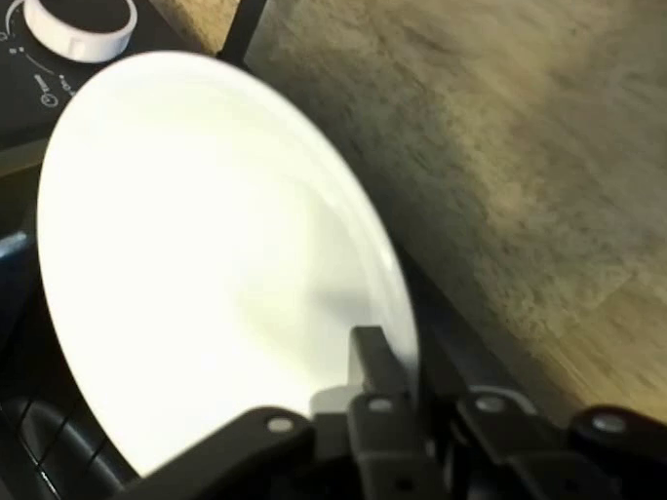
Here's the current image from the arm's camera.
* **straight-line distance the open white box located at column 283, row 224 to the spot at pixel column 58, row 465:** no open white box visible
* **the spot at pixel column 13, row 98 / the spot at pixel column 220, row 144 distance:** 12.3cm
* **the bowl located at column 196, row 253 depth:** 21.1cm
* **extra camera distance the spot at pixel column 293, row 34 compared to the spot at pixel column 642, row 362:** 4.8cm
